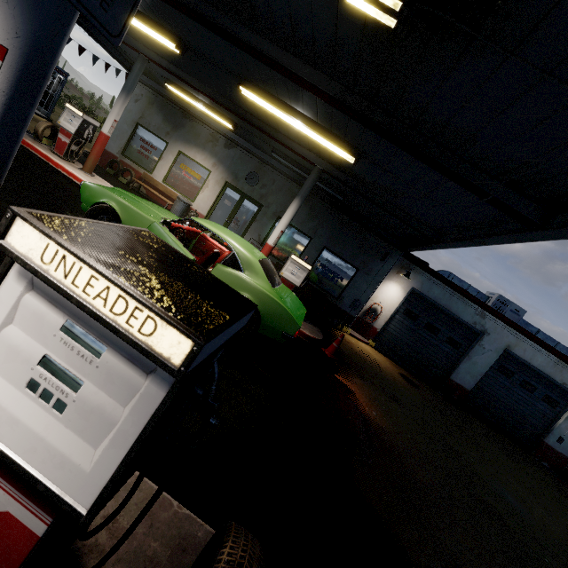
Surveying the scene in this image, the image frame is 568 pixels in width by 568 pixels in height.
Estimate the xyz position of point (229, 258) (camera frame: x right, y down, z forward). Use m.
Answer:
(-1.00, -0.46, 5.18)

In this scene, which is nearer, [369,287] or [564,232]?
[564,232]

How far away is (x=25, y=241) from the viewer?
2.69ft

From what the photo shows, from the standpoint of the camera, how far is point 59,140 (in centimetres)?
866

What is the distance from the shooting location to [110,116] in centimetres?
864

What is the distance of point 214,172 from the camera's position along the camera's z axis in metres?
12.2

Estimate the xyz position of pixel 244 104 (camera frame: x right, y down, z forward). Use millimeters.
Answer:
(-1045, -4756, 7516)

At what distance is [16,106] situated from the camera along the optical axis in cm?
104

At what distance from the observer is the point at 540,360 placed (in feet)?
38.8

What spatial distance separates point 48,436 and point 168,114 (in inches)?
566

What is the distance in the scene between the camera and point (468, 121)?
3.26 metres

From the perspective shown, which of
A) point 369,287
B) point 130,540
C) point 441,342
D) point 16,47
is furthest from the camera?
point 441,342

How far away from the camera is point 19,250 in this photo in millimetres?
824

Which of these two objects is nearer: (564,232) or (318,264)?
(564,232)

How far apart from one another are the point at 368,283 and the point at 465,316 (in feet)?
14.7

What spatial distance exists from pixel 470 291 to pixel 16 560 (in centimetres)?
1545

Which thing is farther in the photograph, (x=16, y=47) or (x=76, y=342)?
(x=16, y=47)

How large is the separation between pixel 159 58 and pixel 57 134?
4.23m

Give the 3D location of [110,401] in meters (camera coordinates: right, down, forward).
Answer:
(-0.54, 0.37, 0.88)

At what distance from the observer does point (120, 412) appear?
0.88 meters

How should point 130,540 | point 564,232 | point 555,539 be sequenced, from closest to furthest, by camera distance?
point 130,540 < point 564,232 < point 555,539

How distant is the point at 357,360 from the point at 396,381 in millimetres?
2036

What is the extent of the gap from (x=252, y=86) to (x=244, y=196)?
20.6 ft
